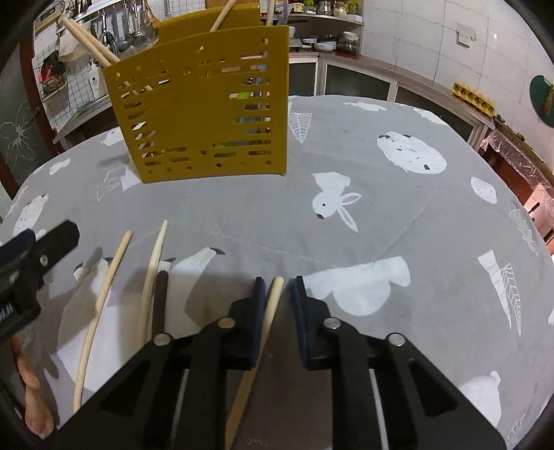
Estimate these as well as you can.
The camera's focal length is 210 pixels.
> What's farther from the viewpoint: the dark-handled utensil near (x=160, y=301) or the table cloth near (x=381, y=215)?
table cloth
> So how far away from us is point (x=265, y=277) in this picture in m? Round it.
0.13
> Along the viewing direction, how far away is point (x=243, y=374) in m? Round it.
0.09
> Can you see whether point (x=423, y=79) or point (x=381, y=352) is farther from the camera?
point (x=423, y=79)
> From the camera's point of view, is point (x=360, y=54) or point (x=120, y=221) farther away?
point (x=360, y=54)
